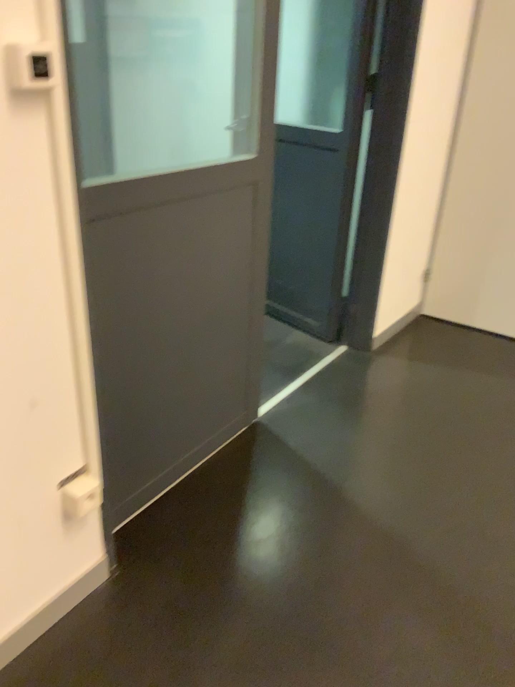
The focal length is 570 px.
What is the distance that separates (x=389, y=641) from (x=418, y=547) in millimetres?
366

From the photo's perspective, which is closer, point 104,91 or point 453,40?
point 104,91

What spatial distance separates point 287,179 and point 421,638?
2.17 m

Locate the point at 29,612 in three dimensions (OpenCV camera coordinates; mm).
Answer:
(-550, 648, 1375)

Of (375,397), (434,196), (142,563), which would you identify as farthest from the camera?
(434,196)

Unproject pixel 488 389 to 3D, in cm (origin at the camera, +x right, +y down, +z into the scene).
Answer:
(105, 22, 263)

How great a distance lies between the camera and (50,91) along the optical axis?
104 centimetres

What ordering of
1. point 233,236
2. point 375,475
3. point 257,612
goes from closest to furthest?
point 257,612 → point 233,236 → point 375,475

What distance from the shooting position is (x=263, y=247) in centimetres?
199

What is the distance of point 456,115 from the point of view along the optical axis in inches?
113

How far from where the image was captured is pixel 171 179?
1.50 m

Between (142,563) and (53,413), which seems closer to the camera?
(53,413)

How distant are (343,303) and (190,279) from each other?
1399mm

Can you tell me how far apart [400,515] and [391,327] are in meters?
1.38

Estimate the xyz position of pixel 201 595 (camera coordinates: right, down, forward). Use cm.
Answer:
(-15, 68, 154)

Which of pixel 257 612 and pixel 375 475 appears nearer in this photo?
pixel 257 612

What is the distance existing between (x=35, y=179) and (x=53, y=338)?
332mm

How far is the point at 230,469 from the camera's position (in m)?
2.04

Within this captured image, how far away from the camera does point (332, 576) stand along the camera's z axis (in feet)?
5.33

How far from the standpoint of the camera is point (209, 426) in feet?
6.68

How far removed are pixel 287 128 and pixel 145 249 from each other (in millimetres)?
1598

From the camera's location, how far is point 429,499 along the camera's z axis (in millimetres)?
1946

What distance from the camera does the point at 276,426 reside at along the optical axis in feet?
7.52
